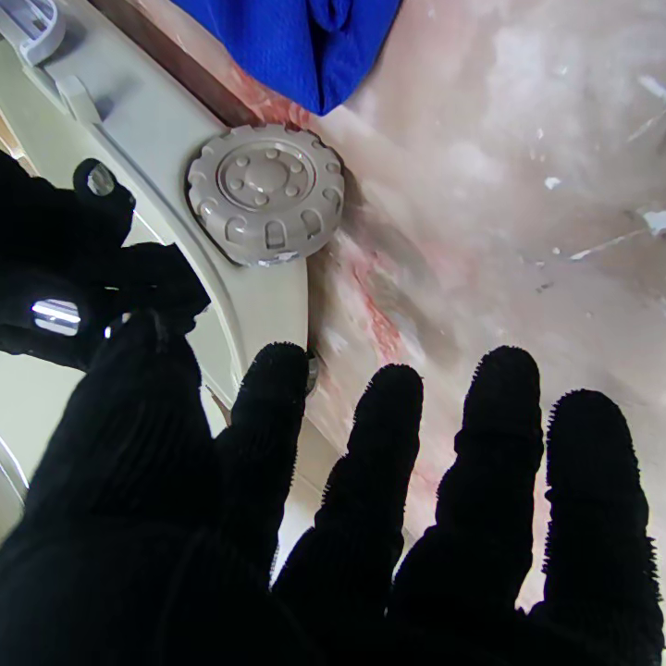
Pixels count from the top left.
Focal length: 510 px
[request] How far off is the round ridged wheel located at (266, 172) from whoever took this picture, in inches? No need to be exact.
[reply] 7
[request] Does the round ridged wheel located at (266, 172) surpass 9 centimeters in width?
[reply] no
